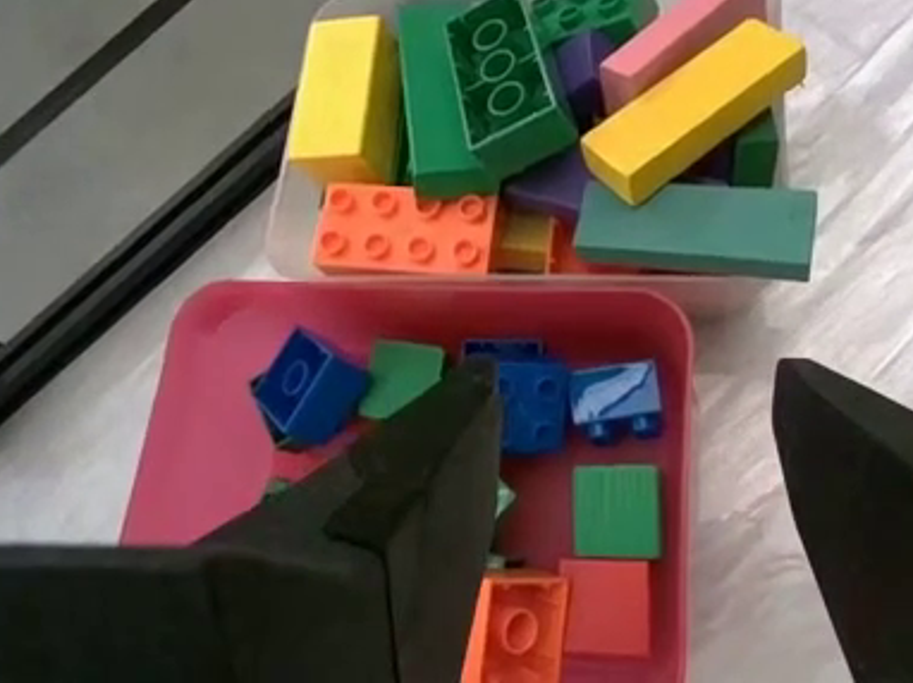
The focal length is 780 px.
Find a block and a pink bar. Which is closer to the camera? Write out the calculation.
Block: at (706, 101), depth ≈ 24.4 cm
Pink bar: at (725, 1), depth ≈ 26.8 cm
Compare the depths: 24.4 < 26.8
Closer: block
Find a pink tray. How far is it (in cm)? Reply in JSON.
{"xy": [211, 459], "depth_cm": 28.6}
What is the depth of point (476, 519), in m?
0.089
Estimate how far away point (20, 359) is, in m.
0.352
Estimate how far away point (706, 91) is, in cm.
24.6
